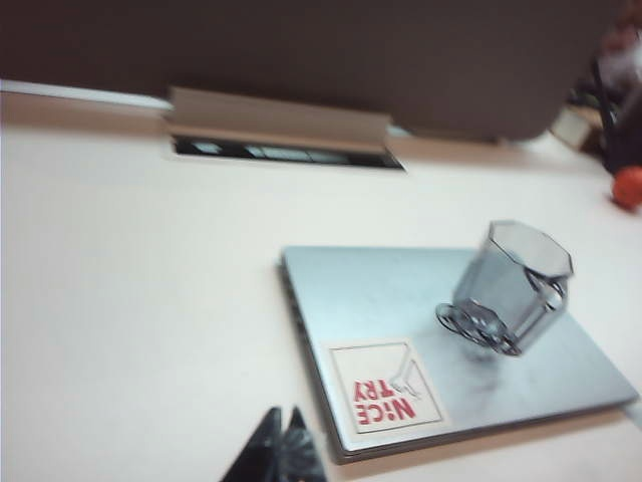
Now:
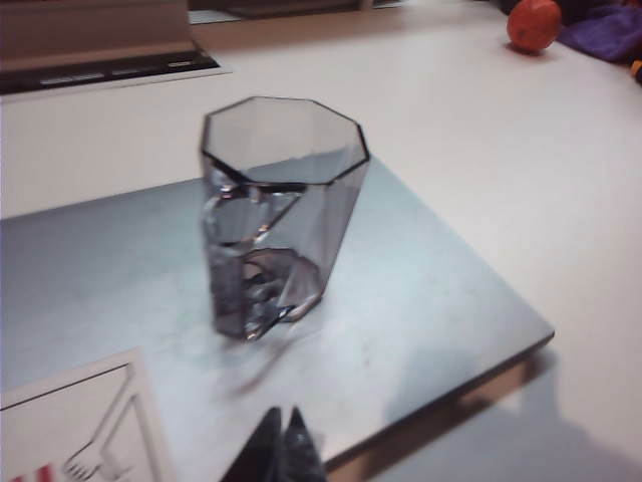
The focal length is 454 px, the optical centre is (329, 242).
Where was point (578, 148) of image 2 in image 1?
out of view
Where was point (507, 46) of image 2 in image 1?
[608, 199]
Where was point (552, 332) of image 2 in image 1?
[636, 395]
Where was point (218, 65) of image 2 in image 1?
[404, 169]
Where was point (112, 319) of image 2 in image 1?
[391, 318]
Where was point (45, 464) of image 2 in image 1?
[381, 379]
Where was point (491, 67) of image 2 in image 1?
[595, 213]
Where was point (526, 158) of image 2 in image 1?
[621, 287]
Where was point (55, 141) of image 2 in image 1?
[318, 202]
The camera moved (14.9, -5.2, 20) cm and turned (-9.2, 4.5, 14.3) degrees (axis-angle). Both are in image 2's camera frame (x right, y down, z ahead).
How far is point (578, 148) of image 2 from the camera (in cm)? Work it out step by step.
Match in image 1: out of view, so can't triangulate
Estimated depth ≈ 50.7 cm
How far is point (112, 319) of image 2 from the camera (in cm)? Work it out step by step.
Match in image 1: (391, 318)
Lens distortion: small
With the camera's turn undone = (391, 318) rotated by (9.2, -4.5, -14.3) degrees = (362, 232)
Shift in x = 362 − 112 = 250 px
Pixels from centre = 362 − 329 = 33 px
Depth = (focal length × move right − pixels from centre × move ahead) ÷ shift = (454 × 14.9 − 33 × 20) ÷ 250 = (6764.6 − 660) ÷ 250 = 6104.6 ÷ 250 = 24.4 cm
